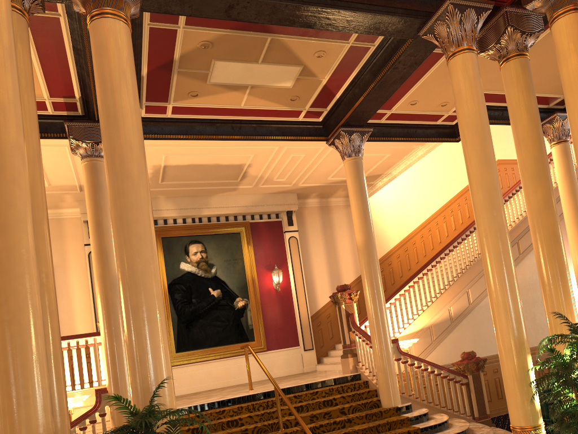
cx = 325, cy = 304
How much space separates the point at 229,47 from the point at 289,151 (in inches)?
158

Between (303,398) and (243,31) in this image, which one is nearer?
(243,31)

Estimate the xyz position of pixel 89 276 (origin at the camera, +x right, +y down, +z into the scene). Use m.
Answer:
(-5.51, -0.64, 11.34)

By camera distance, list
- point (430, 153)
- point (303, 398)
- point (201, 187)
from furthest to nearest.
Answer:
point (430, 153) → point (201, 187) → point (303, 398)

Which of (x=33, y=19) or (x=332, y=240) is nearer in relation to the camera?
(x=33, y=19)

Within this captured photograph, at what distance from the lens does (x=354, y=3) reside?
18.4 feet

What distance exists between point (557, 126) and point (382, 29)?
17.2 ft

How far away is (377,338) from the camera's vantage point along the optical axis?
28.0 ft

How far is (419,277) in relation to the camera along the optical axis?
34.5 ft

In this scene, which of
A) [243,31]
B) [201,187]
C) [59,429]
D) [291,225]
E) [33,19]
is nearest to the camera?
[59,429]

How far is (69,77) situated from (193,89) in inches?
64.0

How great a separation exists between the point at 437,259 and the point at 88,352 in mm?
8245

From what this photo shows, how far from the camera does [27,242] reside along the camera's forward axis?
3200mm

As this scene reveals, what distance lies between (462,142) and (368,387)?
485 centimetres

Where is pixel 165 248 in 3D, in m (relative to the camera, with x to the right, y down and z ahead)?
(-4.04, -1.39, 12.12)

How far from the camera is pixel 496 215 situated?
566cm

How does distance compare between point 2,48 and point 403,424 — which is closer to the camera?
point 2,48

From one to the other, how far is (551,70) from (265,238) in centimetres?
756

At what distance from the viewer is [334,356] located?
493 inches

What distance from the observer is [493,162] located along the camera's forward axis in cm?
575

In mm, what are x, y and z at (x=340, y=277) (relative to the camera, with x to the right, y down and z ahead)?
(362, -767, 14068)

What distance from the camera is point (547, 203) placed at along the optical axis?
5989 mm

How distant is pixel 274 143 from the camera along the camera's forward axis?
9863 millimetres
